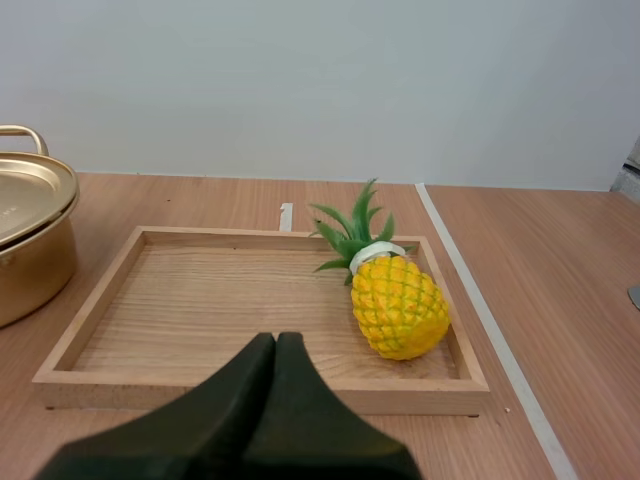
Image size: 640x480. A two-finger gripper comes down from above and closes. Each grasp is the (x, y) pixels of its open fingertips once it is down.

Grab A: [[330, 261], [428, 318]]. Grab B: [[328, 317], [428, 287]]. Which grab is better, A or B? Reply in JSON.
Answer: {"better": "B", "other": "too_narrow"}

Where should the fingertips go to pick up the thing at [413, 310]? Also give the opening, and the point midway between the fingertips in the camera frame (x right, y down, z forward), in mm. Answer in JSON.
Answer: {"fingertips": [[309, 201], [405, 233]], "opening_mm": 83, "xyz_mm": [25, -21, 304]}

